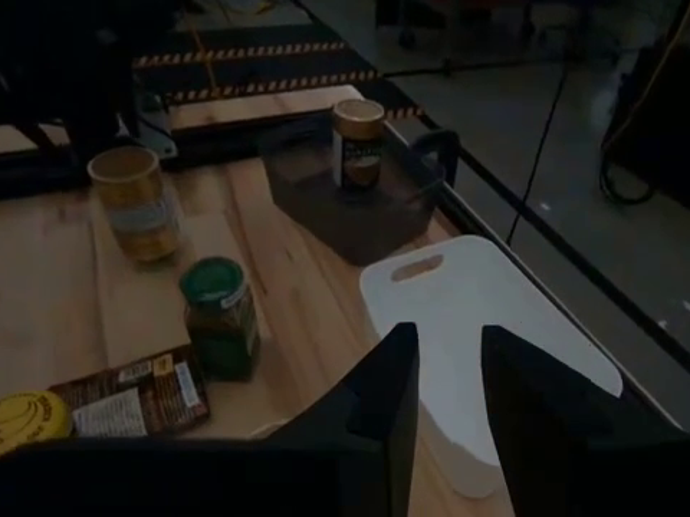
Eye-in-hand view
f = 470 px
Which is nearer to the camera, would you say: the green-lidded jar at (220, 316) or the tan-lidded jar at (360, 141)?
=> the green-lidded jar
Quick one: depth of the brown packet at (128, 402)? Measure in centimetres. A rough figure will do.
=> about 36 centimetres
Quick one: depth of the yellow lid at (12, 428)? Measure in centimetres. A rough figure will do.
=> about 24 centimetres
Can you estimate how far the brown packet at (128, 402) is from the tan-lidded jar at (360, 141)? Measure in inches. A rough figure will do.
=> about 14 inches
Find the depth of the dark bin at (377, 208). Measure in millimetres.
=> about 465 millimetres
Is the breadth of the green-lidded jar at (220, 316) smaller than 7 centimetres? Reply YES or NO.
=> YES
